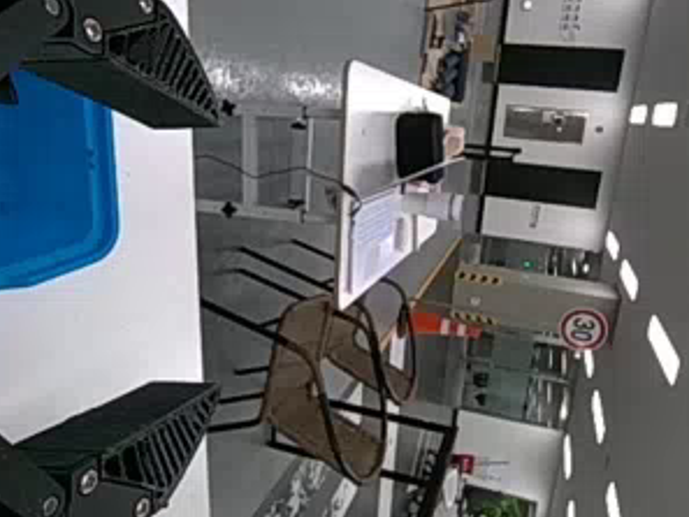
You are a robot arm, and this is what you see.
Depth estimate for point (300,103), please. I'd estimate 97.6in.
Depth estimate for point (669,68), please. I'd estimate 251.3in.
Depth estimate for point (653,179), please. I'd estimate 257.4in.
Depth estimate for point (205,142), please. I'd estimate 72.5in.
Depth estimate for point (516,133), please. I'd estimate 381.0in.
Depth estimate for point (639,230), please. I'd estimate 272.6in.
